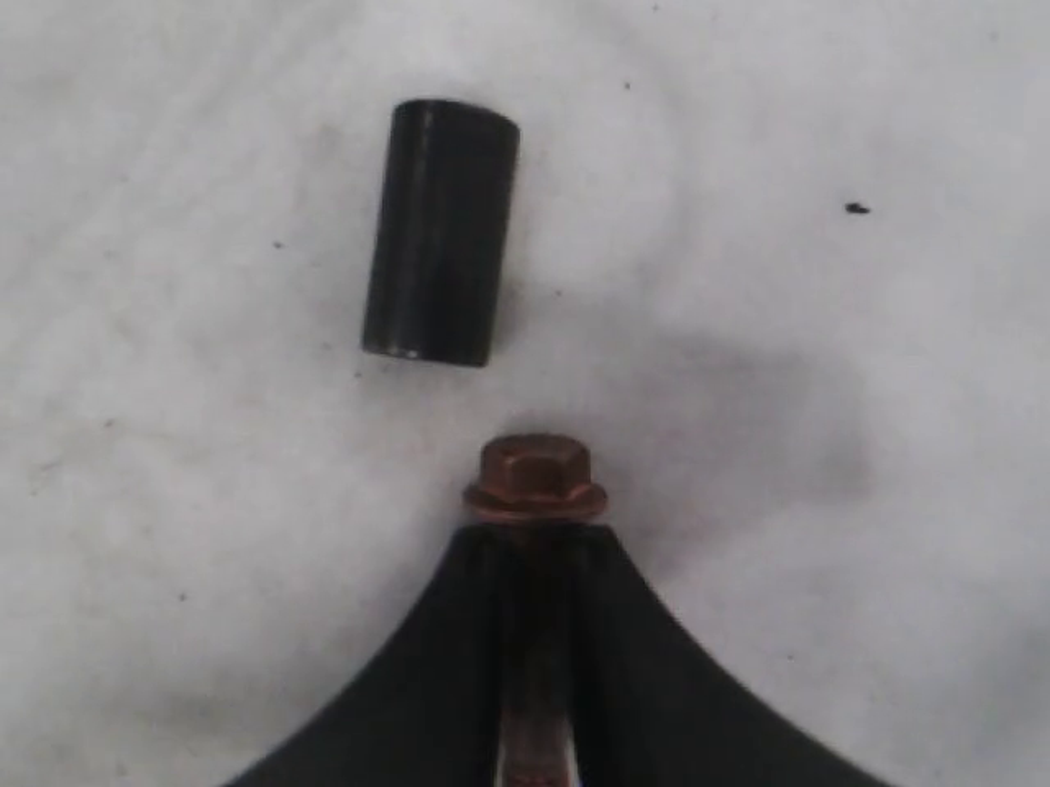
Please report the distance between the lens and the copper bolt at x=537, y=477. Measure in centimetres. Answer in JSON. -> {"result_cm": 11.1}
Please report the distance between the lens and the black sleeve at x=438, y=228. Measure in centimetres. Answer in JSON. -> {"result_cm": 10.5}
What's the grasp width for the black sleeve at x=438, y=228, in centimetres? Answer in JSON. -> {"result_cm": 1.7}
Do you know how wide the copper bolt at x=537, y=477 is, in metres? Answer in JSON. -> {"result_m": 0.016}
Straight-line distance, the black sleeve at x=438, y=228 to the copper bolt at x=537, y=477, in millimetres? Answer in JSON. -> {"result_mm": 36}
